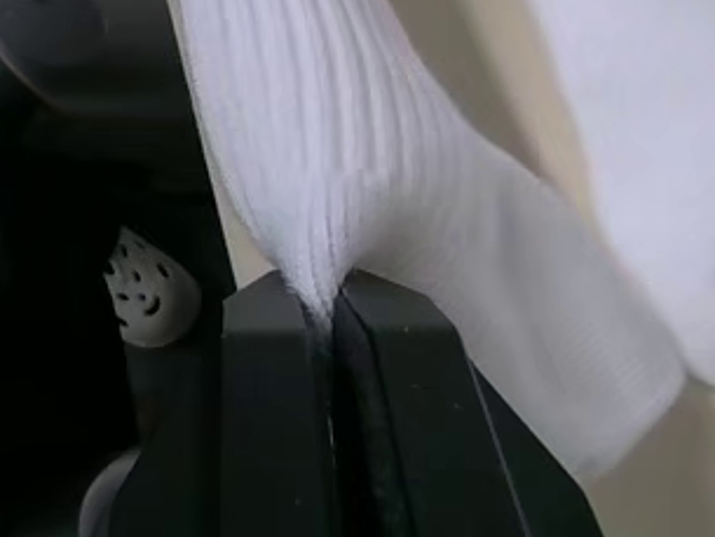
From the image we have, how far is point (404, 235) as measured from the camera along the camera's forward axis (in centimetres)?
10.0

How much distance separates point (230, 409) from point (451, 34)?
0.138 metres

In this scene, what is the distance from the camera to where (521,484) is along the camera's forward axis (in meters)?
0.068

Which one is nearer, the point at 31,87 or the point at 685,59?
the point at 685,59

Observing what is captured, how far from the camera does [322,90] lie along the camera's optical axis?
0.328 ft

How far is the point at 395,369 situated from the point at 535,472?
12 mm

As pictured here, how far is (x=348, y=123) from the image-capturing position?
0.323ft

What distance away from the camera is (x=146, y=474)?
6.6 centimetres

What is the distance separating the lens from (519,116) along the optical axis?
0.181 metres

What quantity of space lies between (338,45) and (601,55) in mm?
90

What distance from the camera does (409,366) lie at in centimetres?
7.2

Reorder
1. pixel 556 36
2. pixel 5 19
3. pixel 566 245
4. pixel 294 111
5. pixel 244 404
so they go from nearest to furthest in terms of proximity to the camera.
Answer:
pixel 244 404, pixel 294 111, pixel 566 245, pixel 556 36, pixel 5 19

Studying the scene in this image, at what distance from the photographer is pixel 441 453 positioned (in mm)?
66

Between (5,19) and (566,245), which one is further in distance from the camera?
(5,19)

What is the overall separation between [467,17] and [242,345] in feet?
0.437

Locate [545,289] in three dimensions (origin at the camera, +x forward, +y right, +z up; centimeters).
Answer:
(14.0, 2.7, -0.3)

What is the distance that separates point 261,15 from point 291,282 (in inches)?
1.40

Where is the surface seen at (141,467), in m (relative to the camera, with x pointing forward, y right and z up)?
(0.066, -0.016, -0.014)

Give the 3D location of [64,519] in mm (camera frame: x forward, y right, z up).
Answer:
(329, -106, -91)

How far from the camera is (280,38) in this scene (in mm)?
103

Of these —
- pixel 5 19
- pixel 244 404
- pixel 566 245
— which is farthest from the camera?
pixel 5 19

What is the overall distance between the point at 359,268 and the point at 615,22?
10.9 centimetres

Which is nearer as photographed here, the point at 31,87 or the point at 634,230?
the point at 634,230
